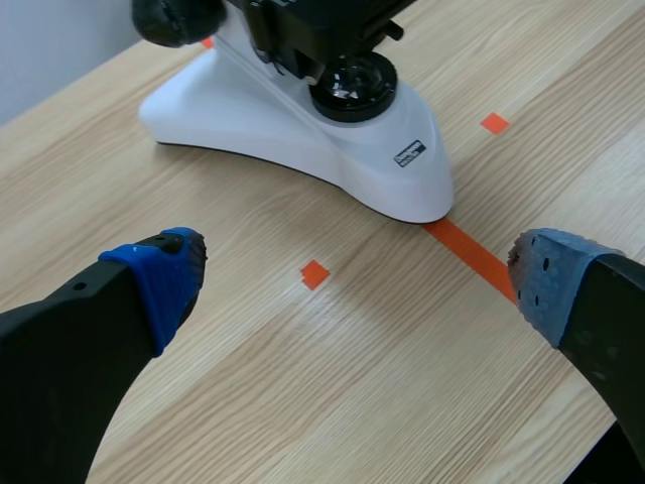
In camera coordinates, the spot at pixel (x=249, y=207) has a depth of 349 mm.
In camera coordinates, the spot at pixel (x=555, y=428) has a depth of 245 mm.
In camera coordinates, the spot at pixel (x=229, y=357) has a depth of 291 mm.
